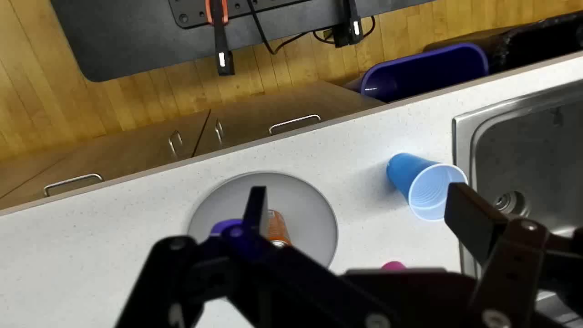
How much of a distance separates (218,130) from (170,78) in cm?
60.4

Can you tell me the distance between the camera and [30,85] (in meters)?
1.209

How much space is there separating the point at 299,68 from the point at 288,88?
8.8 centimetres

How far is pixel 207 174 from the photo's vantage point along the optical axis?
534 millimetres

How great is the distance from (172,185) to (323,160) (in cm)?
24.7

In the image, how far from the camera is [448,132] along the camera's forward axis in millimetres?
595

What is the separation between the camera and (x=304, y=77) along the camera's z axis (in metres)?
1.355

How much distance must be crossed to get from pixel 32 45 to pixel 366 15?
123.9 cm

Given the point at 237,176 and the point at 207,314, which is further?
the point at 207,314

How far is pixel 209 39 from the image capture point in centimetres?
47.8

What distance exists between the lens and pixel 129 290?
0.570 m

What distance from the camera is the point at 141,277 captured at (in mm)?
95

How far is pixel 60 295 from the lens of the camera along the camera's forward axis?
550 millimetres

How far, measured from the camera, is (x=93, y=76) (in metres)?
0.468

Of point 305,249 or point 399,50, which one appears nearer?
point 305,249

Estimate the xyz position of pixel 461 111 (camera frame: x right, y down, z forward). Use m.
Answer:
(0.293, -0.092, 0.585)

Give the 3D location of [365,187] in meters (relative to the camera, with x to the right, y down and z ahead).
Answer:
(0.128, 0.040, 0.593)

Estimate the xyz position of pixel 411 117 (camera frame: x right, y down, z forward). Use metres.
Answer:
(0.202, -0.079, 0.571)

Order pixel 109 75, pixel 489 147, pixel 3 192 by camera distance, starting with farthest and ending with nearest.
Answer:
pixel 3 192, pixel 489 147, pixel 109 75

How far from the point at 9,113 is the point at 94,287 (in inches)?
41.43

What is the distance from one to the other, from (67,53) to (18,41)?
15.4 centimetres

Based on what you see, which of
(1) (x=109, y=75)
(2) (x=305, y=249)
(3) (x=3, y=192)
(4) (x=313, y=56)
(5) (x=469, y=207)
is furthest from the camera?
(4) (x=313, y=56)

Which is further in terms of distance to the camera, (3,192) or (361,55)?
(361,55)
